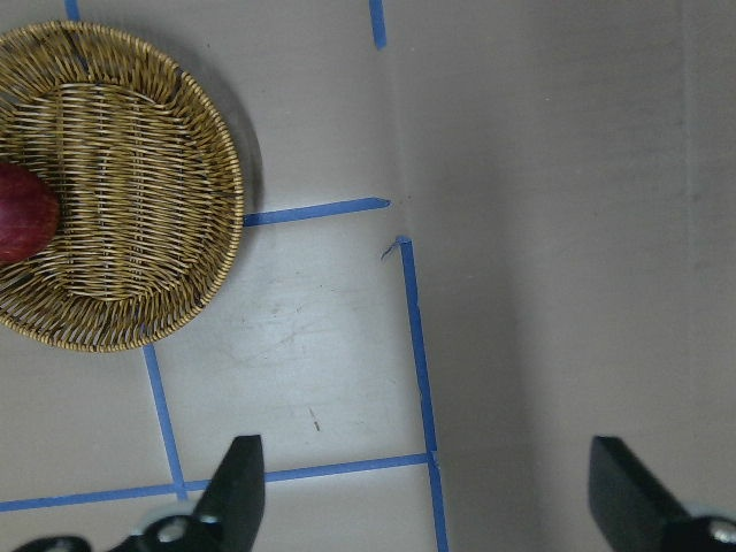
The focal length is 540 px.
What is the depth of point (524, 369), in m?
0.475
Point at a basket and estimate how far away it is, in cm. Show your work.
Location: (104, 115)
Edges: (121, 32), (121, 349)
Span in pixels = 349 - 32 = 317 px
Actual span ≈ 24.1 cm
Distance from the camera = focal length * actual span / span in pixels = 540 * 24.1 / 317 = 41.1 cm
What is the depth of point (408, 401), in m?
0.483
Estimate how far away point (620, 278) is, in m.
0.458
